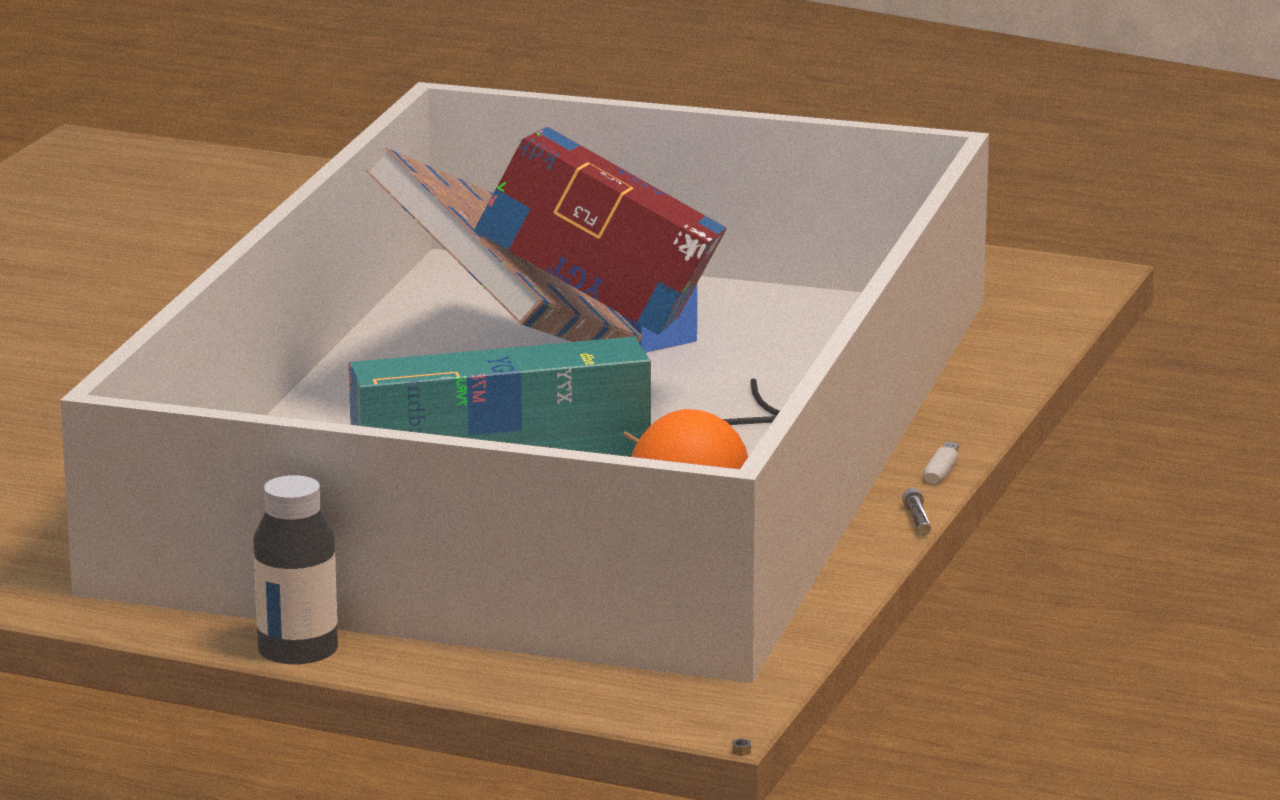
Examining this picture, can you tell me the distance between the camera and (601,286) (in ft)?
8.01

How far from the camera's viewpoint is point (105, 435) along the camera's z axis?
88.50 inches

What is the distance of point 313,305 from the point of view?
2.59 metres

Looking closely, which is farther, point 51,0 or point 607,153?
point 51,0

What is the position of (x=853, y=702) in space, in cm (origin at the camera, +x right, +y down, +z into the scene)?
(19.4, 27.4, 366.4)

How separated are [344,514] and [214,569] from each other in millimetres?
90

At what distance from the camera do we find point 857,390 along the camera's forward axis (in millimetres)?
2365

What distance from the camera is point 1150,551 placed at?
3968mm

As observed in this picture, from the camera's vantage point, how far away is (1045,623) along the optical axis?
12.523 feet

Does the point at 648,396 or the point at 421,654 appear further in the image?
the point at 648,396

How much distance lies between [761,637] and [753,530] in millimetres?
73

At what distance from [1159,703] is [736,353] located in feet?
3.78

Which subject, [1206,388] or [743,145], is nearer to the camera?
[743,145]

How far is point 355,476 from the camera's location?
2212mm

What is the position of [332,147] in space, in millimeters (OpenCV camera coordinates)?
(-390, -320, 5115)

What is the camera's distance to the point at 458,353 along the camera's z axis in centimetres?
237.8

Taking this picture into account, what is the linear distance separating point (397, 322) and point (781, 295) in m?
0.26
